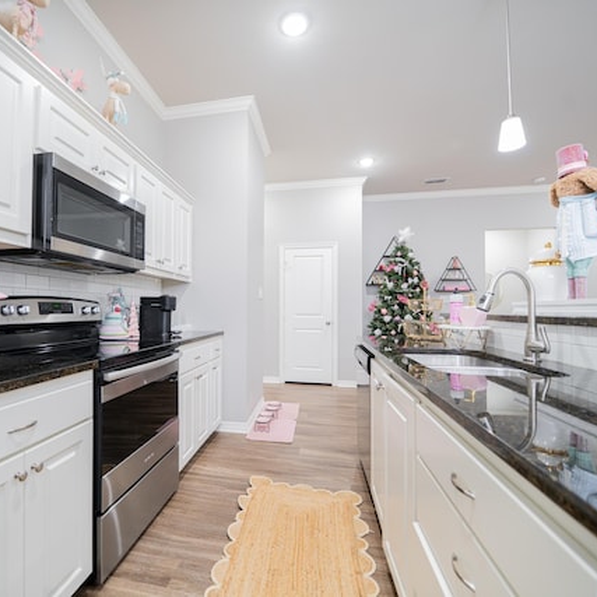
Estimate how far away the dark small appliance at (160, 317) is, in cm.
234.6
